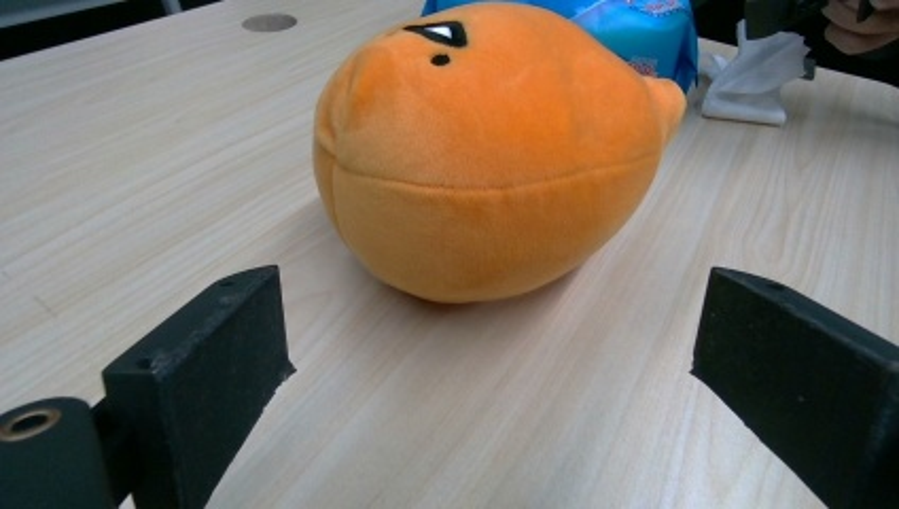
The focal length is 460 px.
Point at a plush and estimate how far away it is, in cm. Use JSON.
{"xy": [488, 160], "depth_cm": 13.7}
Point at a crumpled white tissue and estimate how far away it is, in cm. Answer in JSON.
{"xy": [751, 81], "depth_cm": 33.0}
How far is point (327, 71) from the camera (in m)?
0.37
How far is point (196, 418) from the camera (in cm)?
6.5
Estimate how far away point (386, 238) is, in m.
0.15
